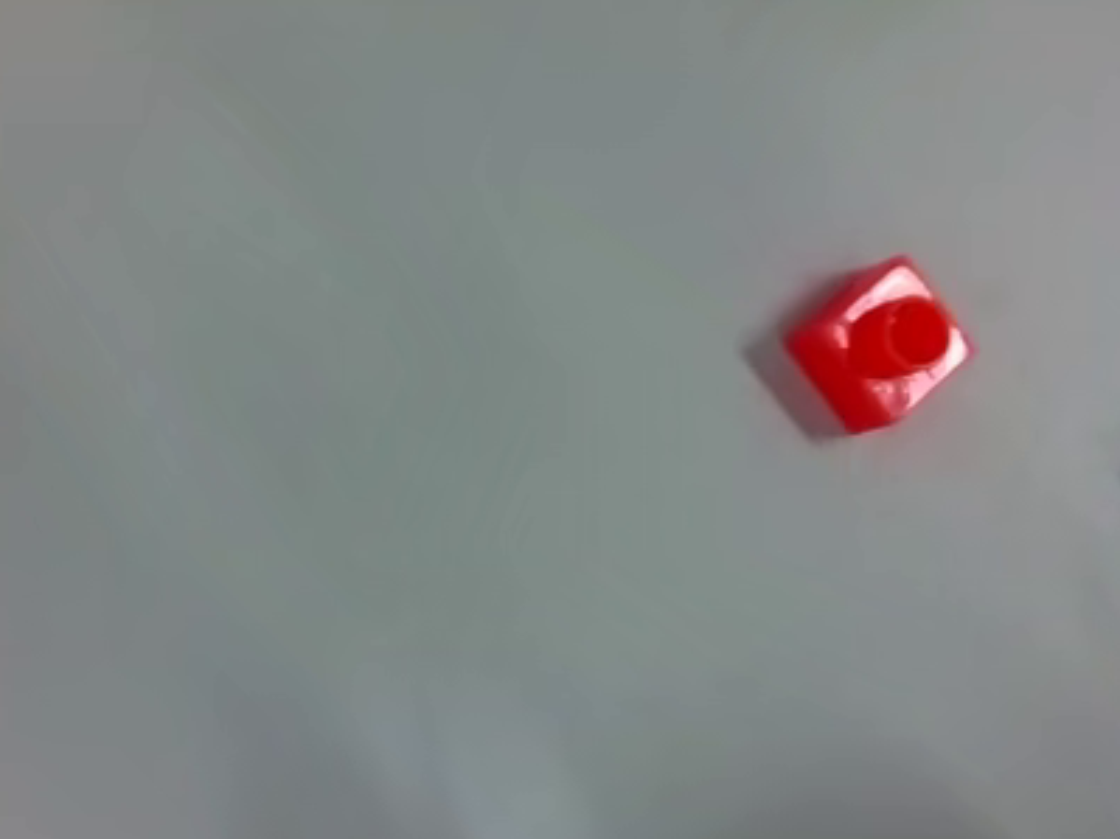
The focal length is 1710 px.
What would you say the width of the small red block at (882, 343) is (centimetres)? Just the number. 1.9
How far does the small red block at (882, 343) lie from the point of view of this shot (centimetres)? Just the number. 22.2
